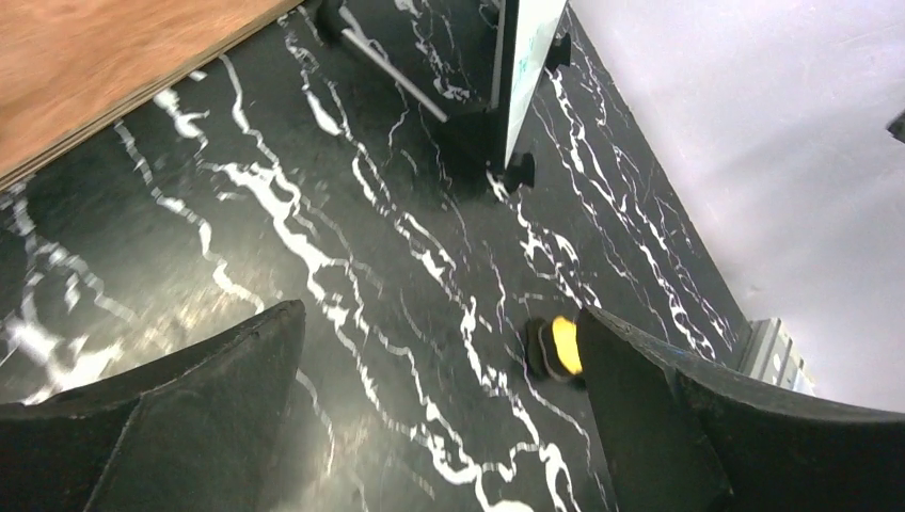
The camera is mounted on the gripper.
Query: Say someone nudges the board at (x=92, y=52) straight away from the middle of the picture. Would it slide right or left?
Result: Left
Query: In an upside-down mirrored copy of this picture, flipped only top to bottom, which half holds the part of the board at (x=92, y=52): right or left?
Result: Left
